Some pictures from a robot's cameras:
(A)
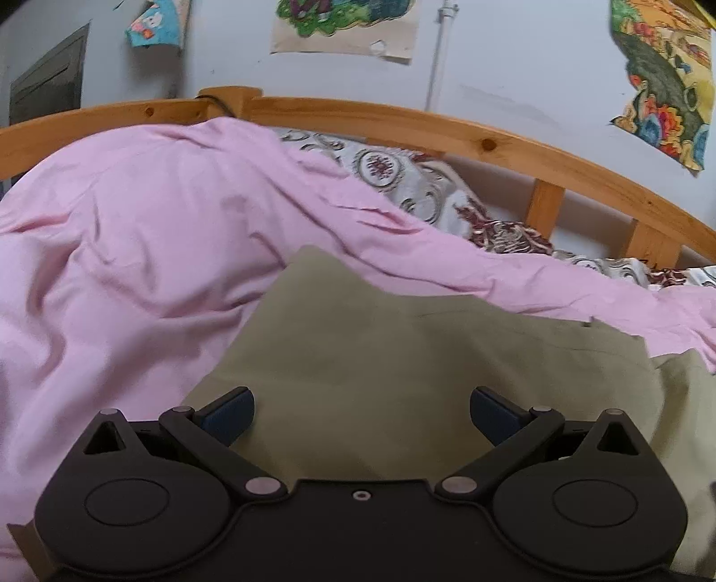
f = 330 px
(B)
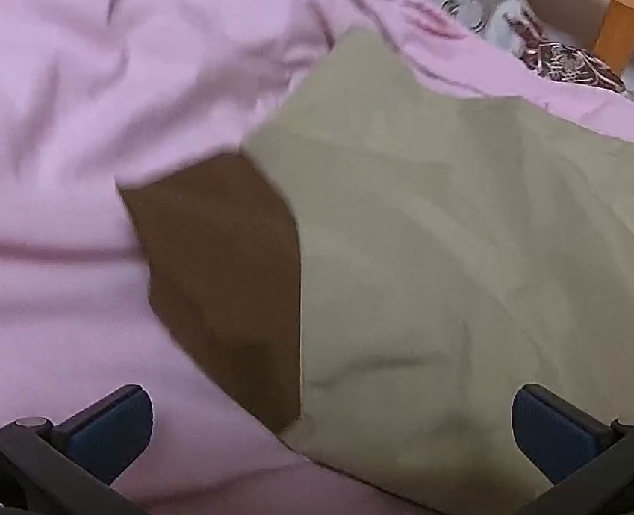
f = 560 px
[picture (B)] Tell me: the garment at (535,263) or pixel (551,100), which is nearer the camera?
the garment at (535,263)
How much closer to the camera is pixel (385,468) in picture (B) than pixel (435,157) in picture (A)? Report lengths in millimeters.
256 millimeters
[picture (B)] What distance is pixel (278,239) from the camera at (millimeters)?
about 239 millimeters
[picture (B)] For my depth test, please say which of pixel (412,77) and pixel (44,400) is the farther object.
pixel (412,77)
